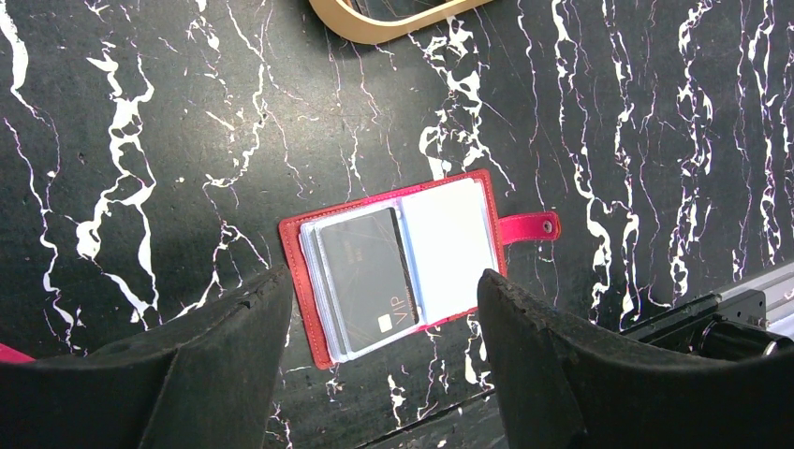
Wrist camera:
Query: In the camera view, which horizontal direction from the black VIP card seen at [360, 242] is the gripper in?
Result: right
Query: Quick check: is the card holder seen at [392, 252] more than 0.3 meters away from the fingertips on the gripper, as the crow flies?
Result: no
